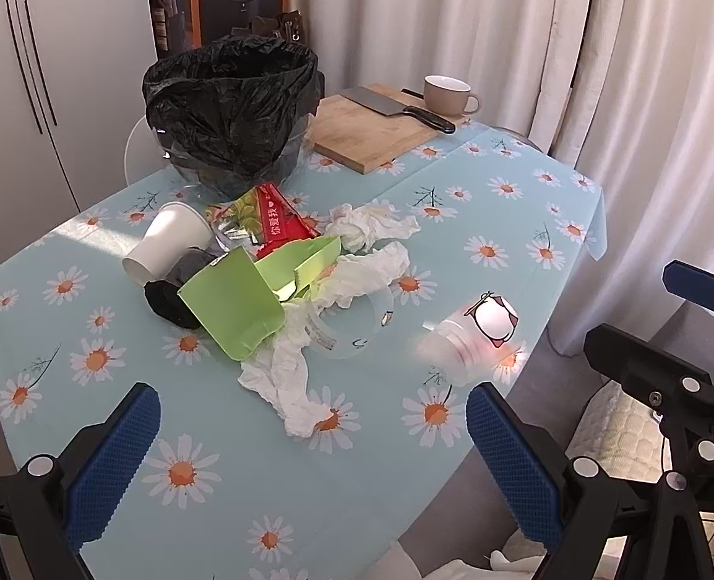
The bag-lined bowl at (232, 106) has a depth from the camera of 36.8 cm.
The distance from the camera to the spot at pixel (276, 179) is 48.2 cm.
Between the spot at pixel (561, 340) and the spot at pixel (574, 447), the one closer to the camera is the spot at pixel (574, 447).
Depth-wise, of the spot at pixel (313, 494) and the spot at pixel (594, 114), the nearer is the spot at pixel (313, 494).
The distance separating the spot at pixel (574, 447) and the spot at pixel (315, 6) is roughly 163.6 cm.
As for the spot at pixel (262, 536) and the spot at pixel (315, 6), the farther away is the spot at pixel (315, 6).
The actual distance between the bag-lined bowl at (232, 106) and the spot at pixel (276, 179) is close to 13.0 cm.
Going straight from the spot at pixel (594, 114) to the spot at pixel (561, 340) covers 78.9 cm.
